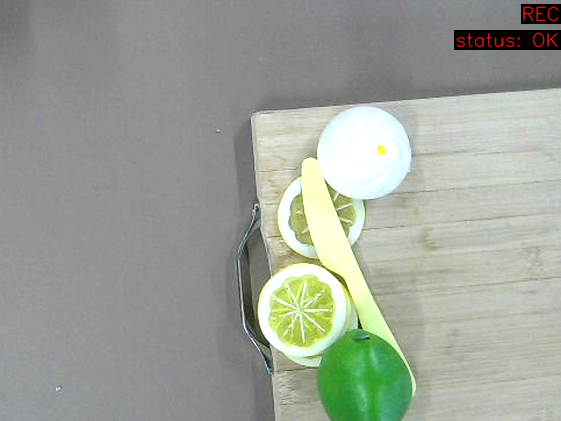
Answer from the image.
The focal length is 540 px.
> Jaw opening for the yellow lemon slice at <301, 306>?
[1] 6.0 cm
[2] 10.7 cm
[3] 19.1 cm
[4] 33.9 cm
[1]
